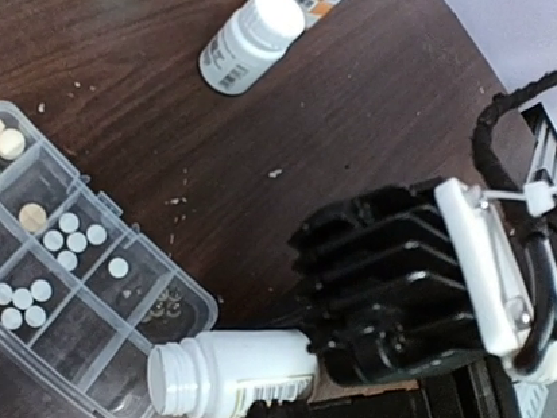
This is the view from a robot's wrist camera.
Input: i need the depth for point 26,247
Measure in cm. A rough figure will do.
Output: 16
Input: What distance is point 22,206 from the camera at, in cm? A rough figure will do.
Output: 16
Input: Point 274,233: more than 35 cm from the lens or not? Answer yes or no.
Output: no
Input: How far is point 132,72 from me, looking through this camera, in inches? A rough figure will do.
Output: 8
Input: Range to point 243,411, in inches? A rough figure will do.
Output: 6
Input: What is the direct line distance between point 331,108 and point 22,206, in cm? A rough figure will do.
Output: 20
